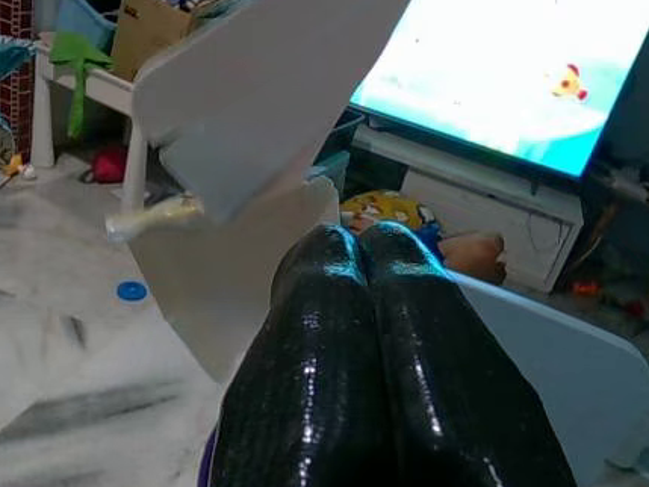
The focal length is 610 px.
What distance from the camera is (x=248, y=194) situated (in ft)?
0.414

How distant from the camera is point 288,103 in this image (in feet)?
0.376

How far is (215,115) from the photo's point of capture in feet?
0.376

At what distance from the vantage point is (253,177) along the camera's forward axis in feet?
0.403

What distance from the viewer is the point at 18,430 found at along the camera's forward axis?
1052mm

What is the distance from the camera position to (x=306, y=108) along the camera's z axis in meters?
0.116

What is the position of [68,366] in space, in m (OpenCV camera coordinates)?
(-0.496, 0.239, 1.197)

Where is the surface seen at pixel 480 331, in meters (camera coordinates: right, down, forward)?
(0.017, 0.010, 0.068)

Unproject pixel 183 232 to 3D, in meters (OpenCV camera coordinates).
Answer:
(-0.030, -0.002, 0.132)

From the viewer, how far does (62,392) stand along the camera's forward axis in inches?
44.89

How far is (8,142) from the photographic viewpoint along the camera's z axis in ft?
0.677

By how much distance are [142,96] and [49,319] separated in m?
1.316

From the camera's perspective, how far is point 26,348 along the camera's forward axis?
1209 mm

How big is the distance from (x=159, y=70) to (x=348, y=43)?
35mm
